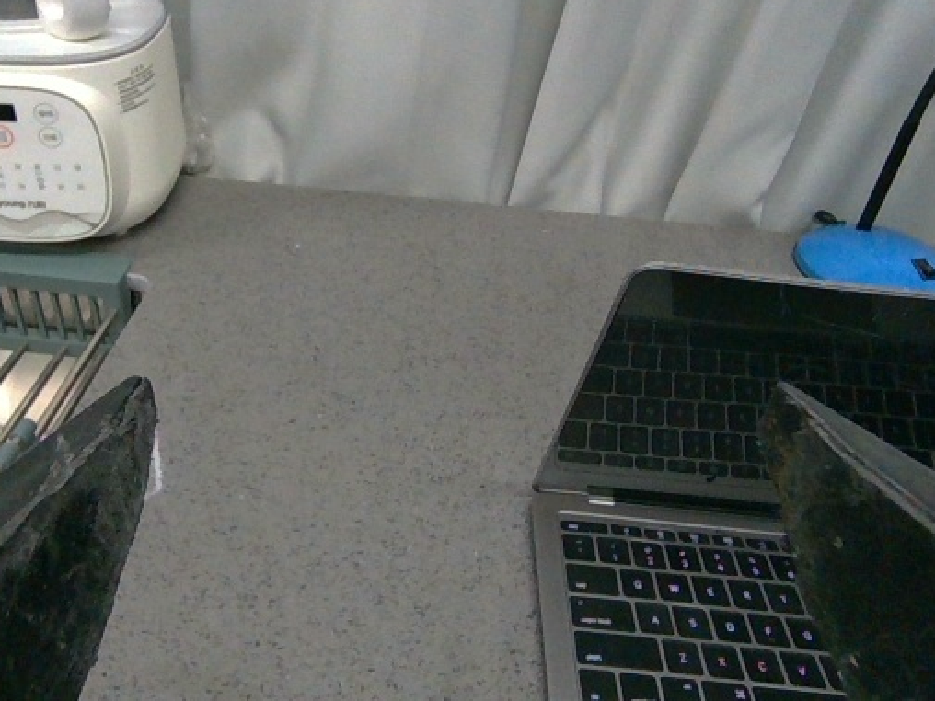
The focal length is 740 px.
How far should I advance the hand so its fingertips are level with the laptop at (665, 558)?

18.9 centimeters.

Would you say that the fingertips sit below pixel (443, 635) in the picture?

No.

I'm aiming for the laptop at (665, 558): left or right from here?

Right.

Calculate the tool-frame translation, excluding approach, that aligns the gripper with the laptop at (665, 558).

Right: 14.4 centimeters and down: 27.1 centimeters.

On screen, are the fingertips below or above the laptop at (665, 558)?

Above.

